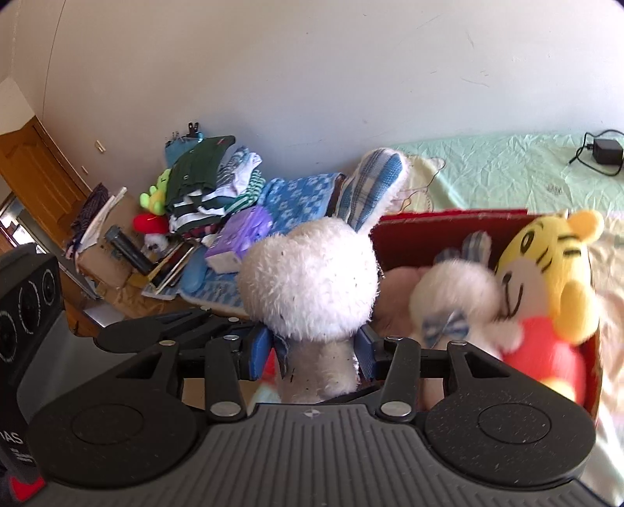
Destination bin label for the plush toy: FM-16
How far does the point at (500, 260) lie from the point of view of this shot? Roughly 22.5 cm
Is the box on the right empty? No, it holds toys.
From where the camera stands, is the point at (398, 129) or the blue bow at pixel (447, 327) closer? The blue bow at pixel (447, 327)
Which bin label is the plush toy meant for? The plush toy is meant for bin FM-16.
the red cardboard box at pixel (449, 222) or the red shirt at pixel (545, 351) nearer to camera The red shirt
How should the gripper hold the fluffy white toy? Gently, without squeezing hard.
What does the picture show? A black gripper holds a fluffy white plush toy with plaid ears, near a box of stuffed toys and a pile of folded clothes and other items.
